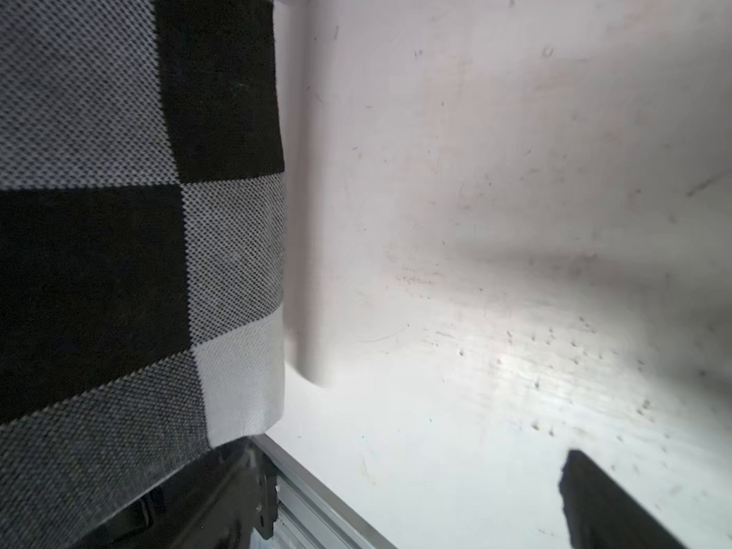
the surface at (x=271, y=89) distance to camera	0.166 meters.
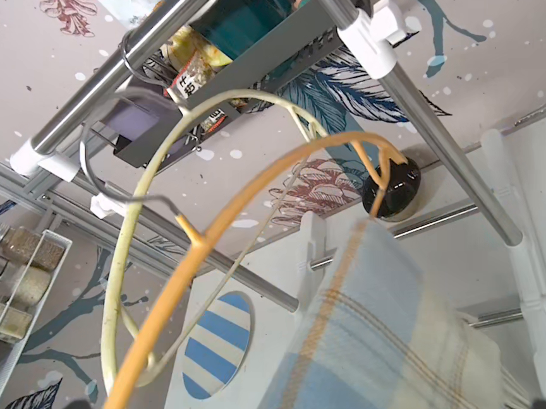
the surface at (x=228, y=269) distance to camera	0.643 meters.
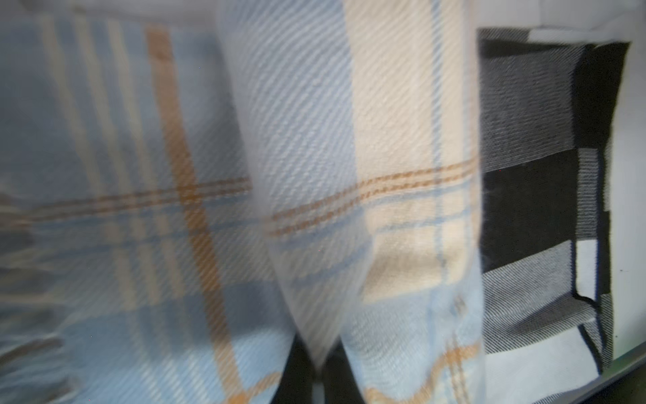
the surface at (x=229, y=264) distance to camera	0.110 meters.
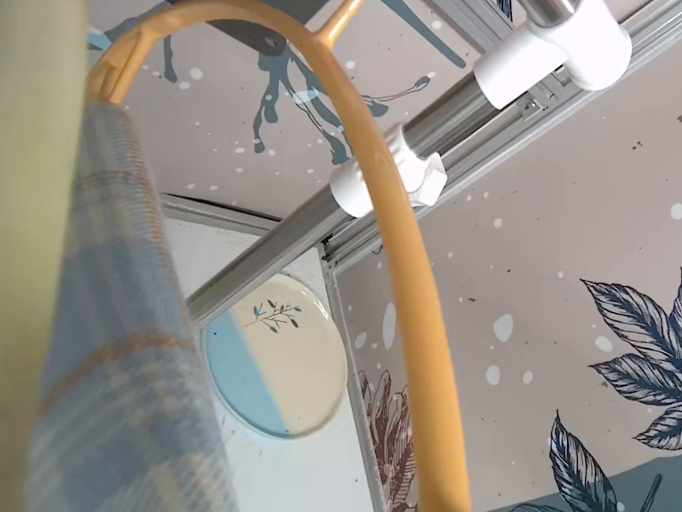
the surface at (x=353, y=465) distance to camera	0.682 meters.
